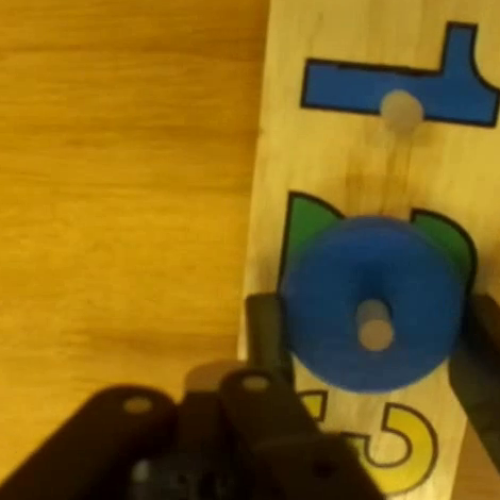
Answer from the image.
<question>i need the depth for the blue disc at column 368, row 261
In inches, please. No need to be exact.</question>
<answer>6</answer>
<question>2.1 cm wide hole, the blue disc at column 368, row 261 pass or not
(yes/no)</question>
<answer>no</answer>
